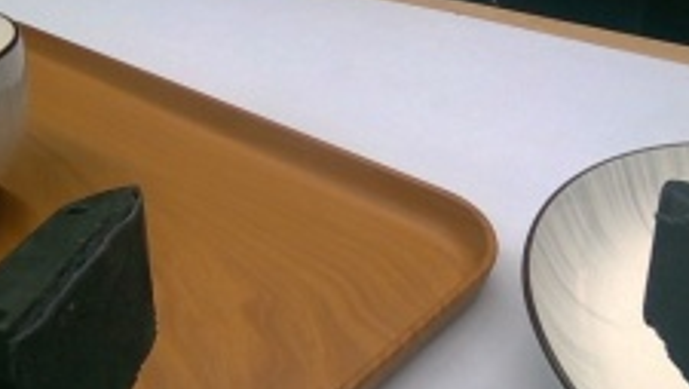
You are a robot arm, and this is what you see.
(1) In this photo, does the white plate at x=610, y=295 lie less than 400 millimetres from the point the shot was taken from? Return a boolean.
Solution: True
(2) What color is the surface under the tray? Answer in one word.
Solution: White
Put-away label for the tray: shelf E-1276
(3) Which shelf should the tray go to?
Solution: Shelf E-1276
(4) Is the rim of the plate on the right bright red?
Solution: No, its rim is dark.
(5) Is the surface at x=448, y=157 less than 600 millimetres from the camera? Return a boolean.
Solution: True
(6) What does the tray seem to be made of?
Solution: The tray seems to be made of wood.
(7) which of the surface at x=568, y=32 and the surface at x=601, y=179 does the camera see from farther away
Solution: The surface at x=568, y=32 is the farther one.
